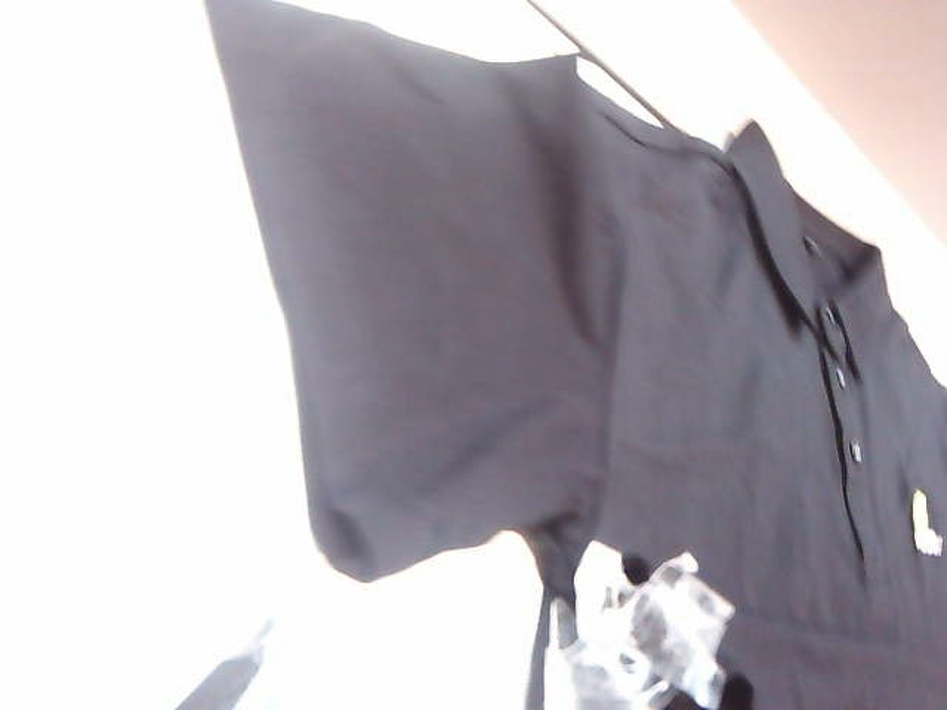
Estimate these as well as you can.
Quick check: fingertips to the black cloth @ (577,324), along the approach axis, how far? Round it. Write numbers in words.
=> Six inches
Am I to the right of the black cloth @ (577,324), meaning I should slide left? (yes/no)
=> No
